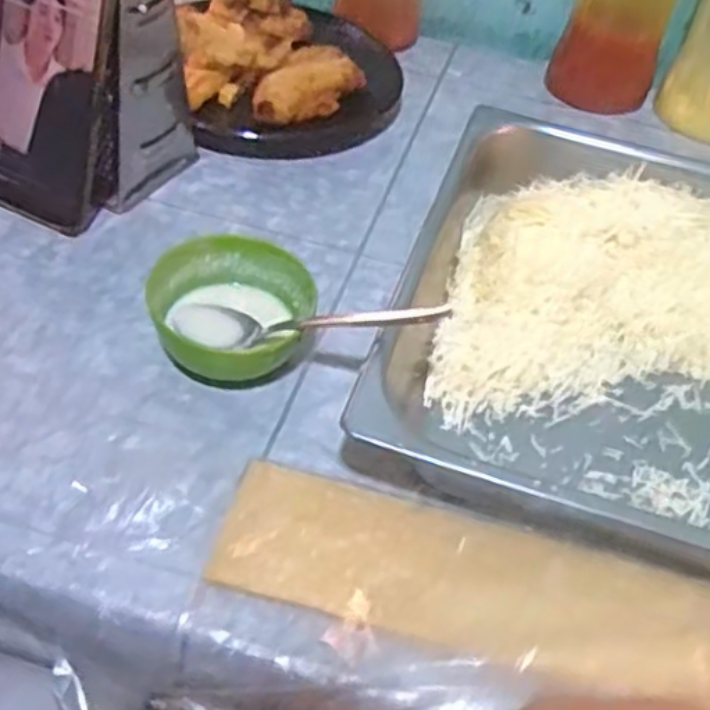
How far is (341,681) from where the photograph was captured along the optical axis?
1.268 ft

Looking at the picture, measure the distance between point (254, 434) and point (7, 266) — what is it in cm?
20.3

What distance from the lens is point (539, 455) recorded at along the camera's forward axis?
1.627 feet

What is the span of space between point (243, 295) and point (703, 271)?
29.0 centimetres

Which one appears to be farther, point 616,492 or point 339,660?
point 616,492

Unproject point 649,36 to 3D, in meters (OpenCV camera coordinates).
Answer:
(0.238, -0.257, 0.735)

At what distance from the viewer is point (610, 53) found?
0.739 meters

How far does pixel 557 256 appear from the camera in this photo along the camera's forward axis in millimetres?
547

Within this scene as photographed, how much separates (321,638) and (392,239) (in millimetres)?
304

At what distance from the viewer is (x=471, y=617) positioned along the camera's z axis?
40.8cm

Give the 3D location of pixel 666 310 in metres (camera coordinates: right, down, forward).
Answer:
(0.193, -0.027, 0.564)

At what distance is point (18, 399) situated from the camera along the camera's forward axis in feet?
1.566

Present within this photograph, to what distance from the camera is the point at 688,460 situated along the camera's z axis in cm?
50.4

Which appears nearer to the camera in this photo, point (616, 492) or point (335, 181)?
point (616, 492)

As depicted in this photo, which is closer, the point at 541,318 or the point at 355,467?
the point at 355,467

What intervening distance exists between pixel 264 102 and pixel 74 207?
0.565 feet

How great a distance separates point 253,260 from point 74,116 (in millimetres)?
143

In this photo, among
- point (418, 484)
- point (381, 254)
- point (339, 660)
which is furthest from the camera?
point (381, 254)

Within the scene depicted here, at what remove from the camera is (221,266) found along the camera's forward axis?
1.732 feet

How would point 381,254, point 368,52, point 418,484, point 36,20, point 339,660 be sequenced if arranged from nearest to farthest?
point 339,660 < point 418,484 < point 36,20 < point 381,254 < point 368,52

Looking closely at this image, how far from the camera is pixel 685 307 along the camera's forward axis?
564 mm

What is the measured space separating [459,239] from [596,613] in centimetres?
26.1

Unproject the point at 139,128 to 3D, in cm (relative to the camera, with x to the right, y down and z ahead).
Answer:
(-15.0, -15.7, 61.9)
